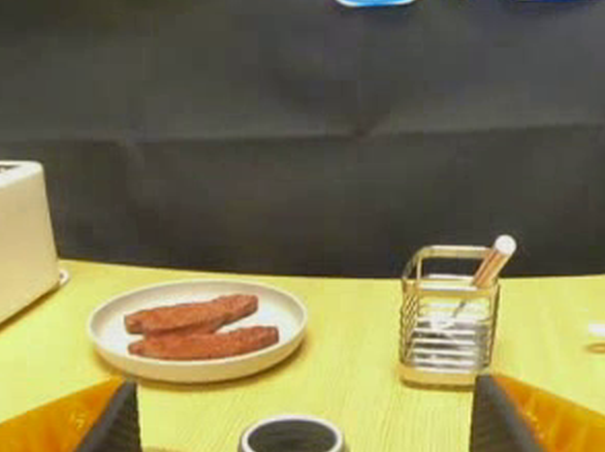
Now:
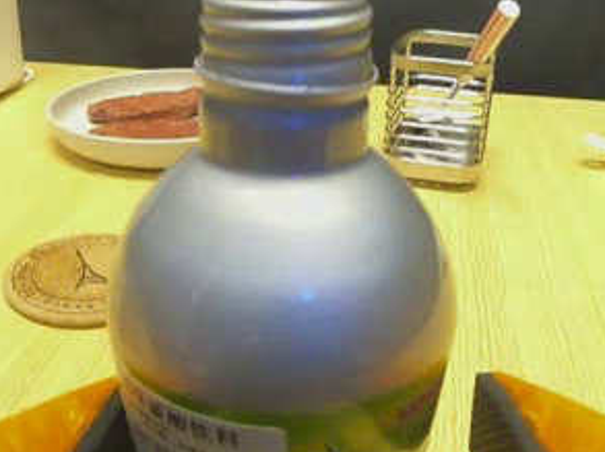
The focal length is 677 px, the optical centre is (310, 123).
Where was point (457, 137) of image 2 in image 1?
[468, 338]
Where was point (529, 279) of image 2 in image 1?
out of view
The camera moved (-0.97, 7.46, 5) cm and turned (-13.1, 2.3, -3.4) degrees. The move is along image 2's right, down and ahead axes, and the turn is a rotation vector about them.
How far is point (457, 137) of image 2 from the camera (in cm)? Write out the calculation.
Match in image 1: (468, 338)
Lens distortion: too large to triangulate
Estimated depth ~ 48.4 cm
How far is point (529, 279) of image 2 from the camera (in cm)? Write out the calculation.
Match in image 1: out of view, so can't triangulate
Estimated depth ~ 35.6 cm
